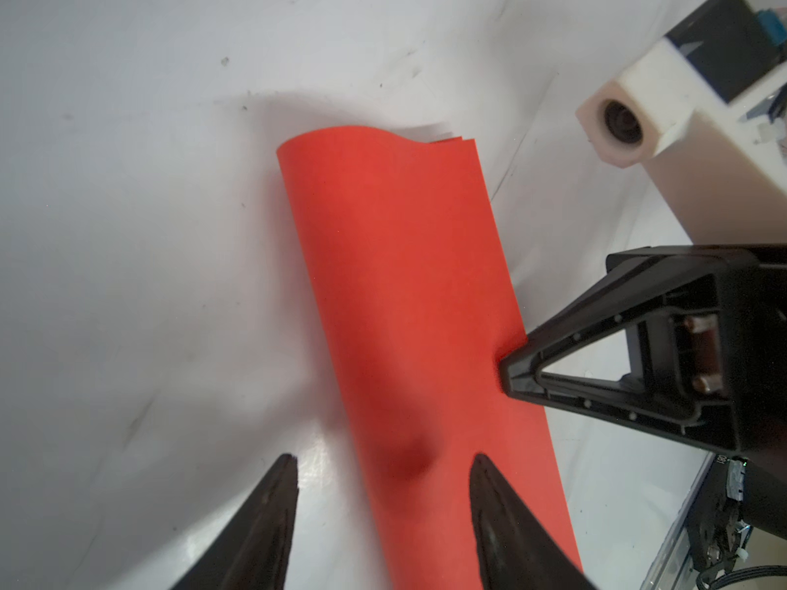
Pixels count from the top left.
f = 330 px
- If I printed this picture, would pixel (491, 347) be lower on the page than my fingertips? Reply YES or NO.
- NO
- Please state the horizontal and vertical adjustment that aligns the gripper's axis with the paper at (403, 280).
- right by 1 centimeter and up by 4 centimeters
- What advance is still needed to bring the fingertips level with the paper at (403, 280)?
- approximately 4 centimeters
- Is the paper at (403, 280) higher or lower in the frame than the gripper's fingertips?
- higher
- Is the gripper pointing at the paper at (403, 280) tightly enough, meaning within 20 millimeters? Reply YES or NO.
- NO
